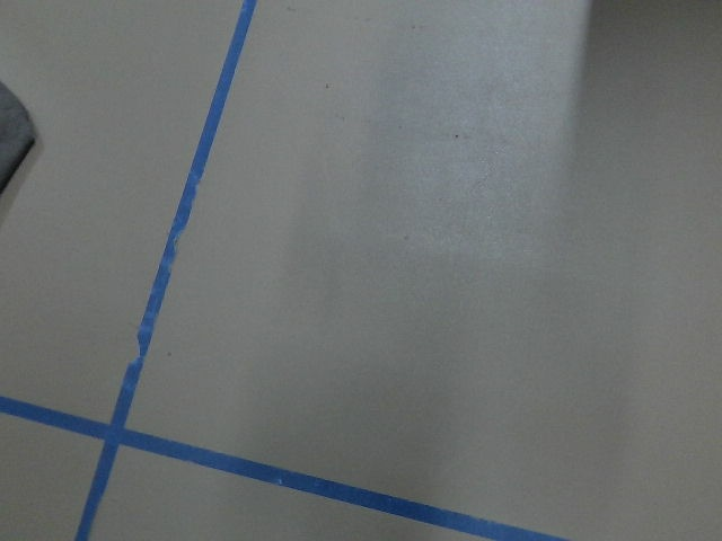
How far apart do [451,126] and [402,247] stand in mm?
93

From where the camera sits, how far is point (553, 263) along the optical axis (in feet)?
1.11

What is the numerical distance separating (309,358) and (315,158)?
14.0 centimetres

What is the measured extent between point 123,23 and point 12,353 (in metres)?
0.26

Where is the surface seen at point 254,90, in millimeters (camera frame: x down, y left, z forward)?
(-131, 79, 383)

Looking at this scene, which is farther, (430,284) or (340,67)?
(340,67)

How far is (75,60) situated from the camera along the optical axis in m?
0.40

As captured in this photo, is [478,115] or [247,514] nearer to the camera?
[247,514]

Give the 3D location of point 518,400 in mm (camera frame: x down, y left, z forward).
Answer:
(82, -96, 322)

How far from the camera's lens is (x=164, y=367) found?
0.34 meters

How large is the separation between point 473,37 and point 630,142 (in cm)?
13.2

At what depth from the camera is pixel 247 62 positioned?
38.8 centimetres

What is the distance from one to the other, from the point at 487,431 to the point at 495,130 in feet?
0.66

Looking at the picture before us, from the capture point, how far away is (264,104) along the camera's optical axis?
380 mm

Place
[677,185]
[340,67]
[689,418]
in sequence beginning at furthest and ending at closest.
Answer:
[340,67] → [677,185] → [689,418]

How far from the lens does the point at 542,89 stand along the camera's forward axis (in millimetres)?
365

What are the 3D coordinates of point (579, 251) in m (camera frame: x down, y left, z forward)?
(-0.011, -0.141, 0.339)

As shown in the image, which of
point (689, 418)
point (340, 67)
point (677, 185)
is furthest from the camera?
point (340, 67)

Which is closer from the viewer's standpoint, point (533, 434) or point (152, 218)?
point (533, 434)

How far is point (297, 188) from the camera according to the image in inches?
14.32

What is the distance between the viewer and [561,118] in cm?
35.9

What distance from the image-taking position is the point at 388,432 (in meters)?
0.32

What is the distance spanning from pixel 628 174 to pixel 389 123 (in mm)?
164
